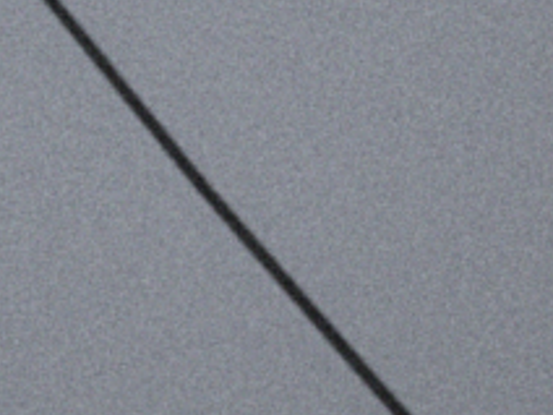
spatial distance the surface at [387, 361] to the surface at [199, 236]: 5 centimeters
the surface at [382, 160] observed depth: 25 centimeters
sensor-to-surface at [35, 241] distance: 24 centimeters
